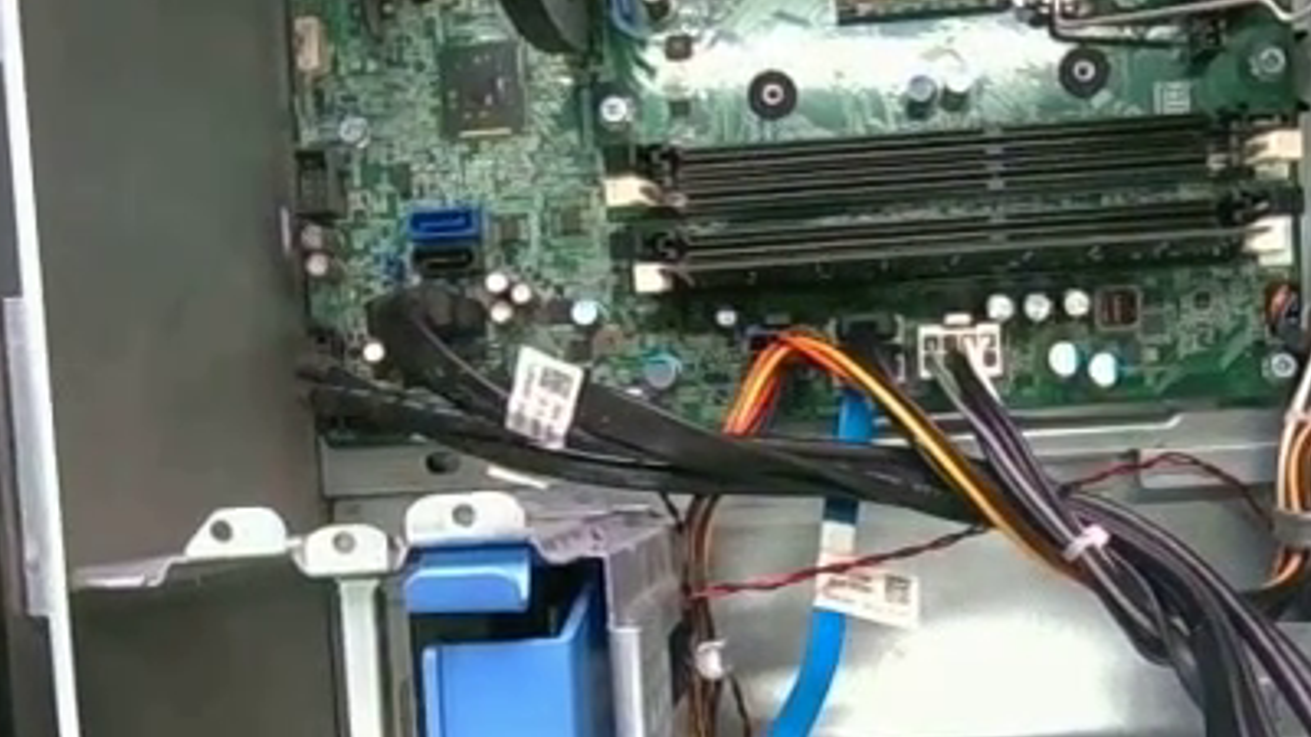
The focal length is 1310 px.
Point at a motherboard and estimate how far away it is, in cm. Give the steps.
Location: (680, 67)
Endpoints: (293, 70), (1299, 70)
Span in pixels = 1299 - 293 = 1006 px
True span ≈ 24.6 cm
Depth = focal length × true span / span in pixels = 1310 × 24.6 / 1006 = 32.0 cm
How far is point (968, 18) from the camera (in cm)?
31.4
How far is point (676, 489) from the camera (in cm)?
26.9
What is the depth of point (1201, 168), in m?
0.306
